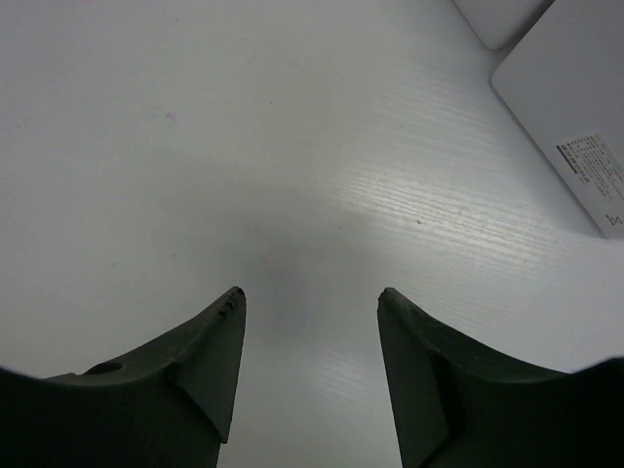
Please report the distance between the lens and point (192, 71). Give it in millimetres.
Somewhere near 282mm.

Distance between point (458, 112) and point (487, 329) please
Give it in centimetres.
Roughly 15.3cm in a straight line.

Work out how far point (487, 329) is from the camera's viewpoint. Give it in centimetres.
Close to 27.0cm.

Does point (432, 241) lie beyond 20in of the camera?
no

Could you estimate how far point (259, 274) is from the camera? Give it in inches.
Maybe 11.2in.

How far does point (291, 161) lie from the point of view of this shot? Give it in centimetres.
Its depth is about 27.8cm.

